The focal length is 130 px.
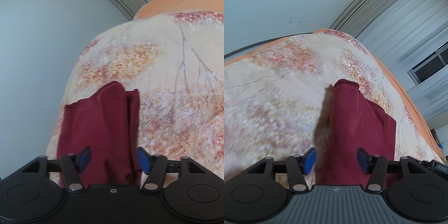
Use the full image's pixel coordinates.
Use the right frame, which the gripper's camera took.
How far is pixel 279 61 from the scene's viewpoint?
10.67 inches

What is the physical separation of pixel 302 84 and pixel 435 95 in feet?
8.980

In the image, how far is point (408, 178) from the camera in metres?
0.057

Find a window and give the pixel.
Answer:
[439, 60]

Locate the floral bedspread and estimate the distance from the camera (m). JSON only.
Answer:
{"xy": [266, 94], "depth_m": 0.208}

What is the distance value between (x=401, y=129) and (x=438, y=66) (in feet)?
10.043

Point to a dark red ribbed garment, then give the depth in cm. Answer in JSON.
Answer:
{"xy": [353, 124], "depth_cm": 22.9}

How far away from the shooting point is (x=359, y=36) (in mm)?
2103

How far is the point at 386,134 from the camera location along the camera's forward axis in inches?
12.33

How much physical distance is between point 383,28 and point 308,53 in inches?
87.25

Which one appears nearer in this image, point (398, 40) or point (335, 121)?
point (335, 121)

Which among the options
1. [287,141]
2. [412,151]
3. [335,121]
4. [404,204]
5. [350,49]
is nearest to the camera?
[404,204]

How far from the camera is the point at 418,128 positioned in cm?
103.7

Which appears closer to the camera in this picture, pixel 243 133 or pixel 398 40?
pixel 243 133

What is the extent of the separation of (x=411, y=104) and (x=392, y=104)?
966 mm

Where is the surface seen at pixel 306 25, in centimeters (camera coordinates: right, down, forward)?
(-42.3, -123.6, 147.2)

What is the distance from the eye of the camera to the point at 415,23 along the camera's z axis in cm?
149.9

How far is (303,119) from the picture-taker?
23.0cm

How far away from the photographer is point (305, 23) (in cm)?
143.3

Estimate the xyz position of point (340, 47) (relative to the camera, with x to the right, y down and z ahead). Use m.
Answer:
(0.014, -0.218, 0.394)
